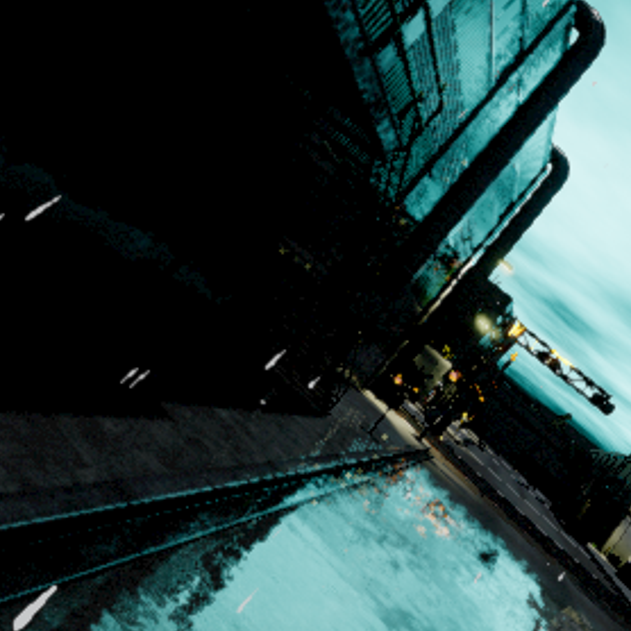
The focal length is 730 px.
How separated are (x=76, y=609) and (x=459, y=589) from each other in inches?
461

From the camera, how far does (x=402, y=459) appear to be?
2742 cm

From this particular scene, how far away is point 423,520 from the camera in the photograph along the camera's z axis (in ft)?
65.9

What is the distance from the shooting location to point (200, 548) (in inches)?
341

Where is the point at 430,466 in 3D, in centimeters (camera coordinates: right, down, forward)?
(536, 639, 3309)

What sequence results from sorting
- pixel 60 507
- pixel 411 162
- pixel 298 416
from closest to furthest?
pixel 60 507 < pixel 298 416 < pixel 411 162

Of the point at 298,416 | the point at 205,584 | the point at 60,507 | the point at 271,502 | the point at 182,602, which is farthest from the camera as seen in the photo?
the point at 298,416

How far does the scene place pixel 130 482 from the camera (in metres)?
7.95

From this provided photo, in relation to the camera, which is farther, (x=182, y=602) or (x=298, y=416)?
(x=298, y=416)

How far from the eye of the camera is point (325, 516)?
44.1 feet

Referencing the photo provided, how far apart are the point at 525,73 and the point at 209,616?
20884 mm

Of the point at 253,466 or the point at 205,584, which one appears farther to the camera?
the point at 253,466

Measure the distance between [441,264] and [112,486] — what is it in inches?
1066

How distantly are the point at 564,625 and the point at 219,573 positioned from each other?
1739cm

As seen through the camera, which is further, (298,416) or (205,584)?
(298,416)

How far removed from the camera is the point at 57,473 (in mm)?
7094

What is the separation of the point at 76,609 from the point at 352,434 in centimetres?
1617

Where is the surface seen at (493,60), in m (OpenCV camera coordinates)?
(5.30, -7.57, 20.00)

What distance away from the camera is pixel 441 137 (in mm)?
21206

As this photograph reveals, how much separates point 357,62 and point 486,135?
59.5 feet

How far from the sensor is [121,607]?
663 cm

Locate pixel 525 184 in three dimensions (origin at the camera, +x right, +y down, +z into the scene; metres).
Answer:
(11.15, -6.92, 36.28)

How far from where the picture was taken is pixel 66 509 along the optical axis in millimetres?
6610
